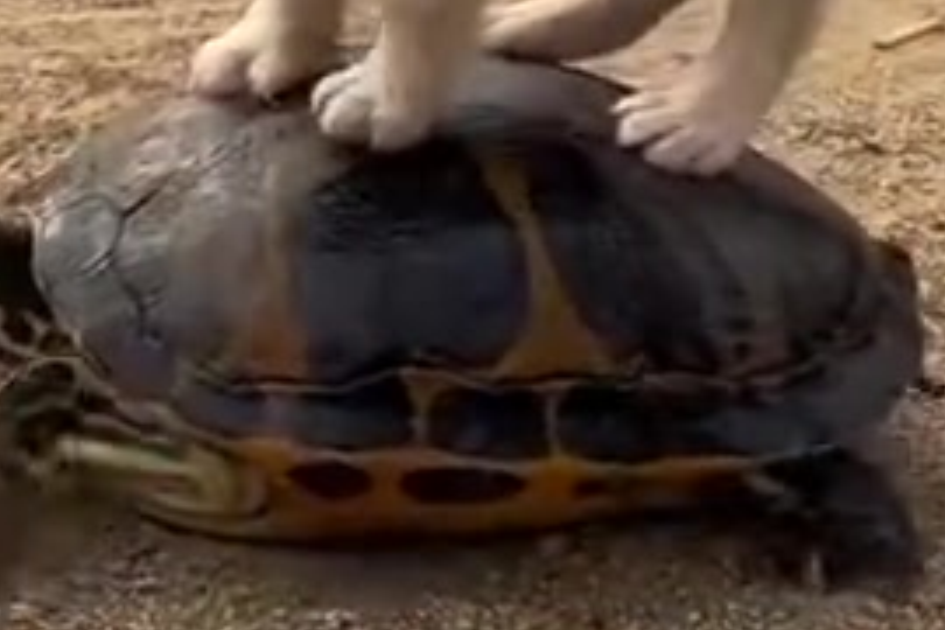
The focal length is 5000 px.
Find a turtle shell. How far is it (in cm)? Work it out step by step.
Location: (477, 288)
Edge pixels: (40, 250), (922, 330)
Size in pixels = sqrt((922 - 40)^2 + (330 - 250)^2) = 886 px
True size: about 27.2 cm
Distance = focal length * true size / size in pixels = 5000 * 27.2 / 886 = 153.5 cm
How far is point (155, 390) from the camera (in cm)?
152.4
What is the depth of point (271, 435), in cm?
150.7
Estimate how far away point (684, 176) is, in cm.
156.4
